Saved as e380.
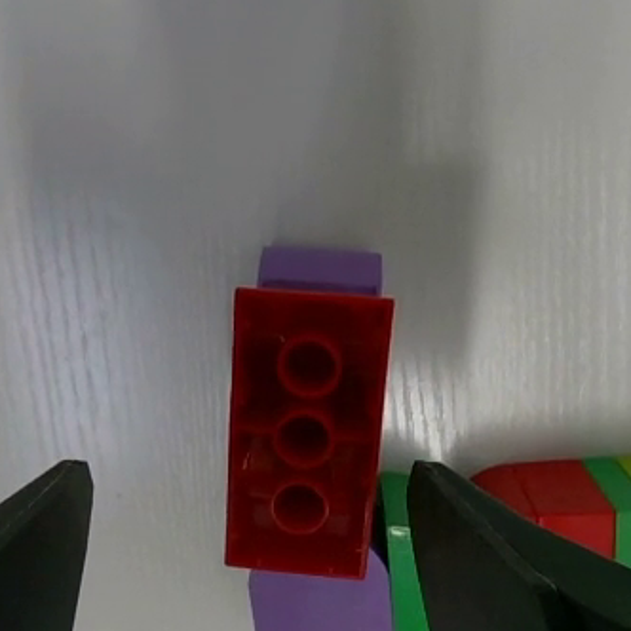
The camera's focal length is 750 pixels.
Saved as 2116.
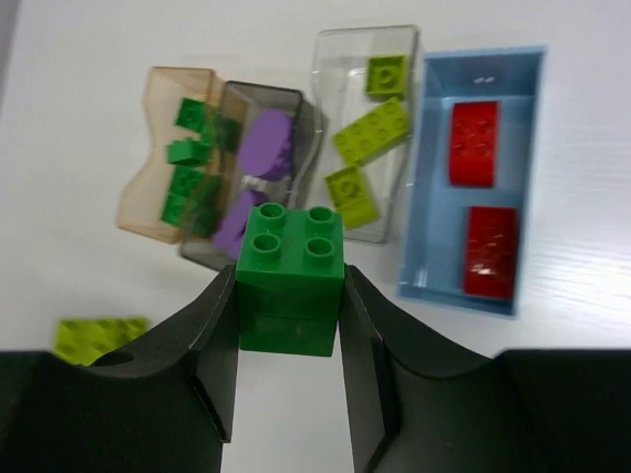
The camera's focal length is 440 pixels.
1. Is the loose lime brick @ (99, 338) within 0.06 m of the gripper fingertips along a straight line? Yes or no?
no
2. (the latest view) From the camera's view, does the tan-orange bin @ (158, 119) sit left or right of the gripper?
left
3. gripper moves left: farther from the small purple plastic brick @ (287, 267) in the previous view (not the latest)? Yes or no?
yes
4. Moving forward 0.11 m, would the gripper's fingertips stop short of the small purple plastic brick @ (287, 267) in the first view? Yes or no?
no
